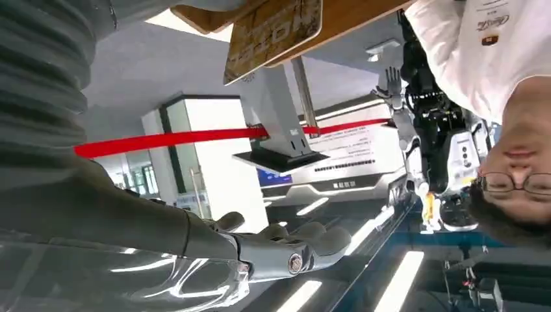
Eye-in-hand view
If I'm looking through this camera, how far away is pixel column 406, row 95 (meters)? Round it. Leave out the unit.

1.9

